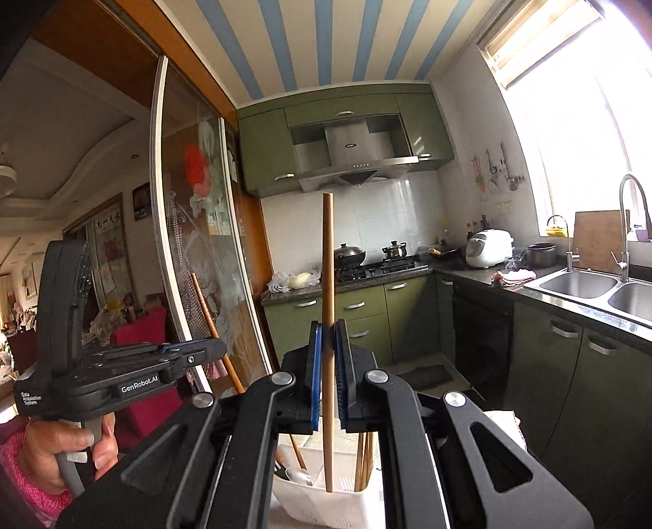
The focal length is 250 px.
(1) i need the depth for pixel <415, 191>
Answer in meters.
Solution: ~2.181 meters
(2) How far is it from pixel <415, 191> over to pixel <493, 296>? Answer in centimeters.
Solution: ~147.5 centimeters
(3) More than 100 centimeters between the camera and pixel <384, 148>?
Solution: yes
